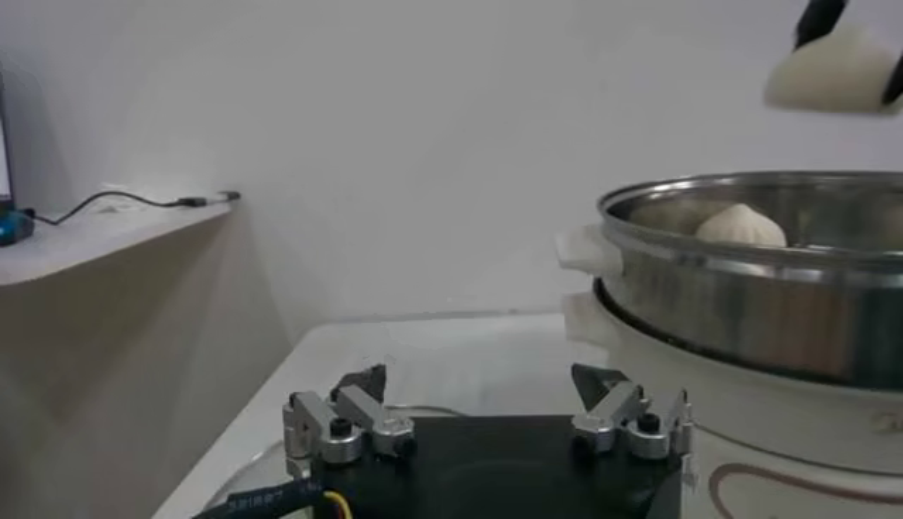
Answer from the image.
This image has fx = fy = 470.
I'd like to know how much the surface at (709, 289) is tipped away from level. 85°.
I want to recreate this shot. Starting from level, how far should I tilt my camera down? 18°.
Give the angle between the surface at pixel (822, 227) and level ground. 77°.
